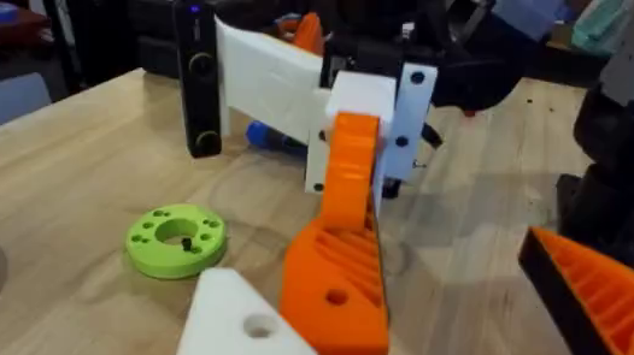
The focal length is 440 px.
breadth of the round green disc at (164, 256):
87 mm
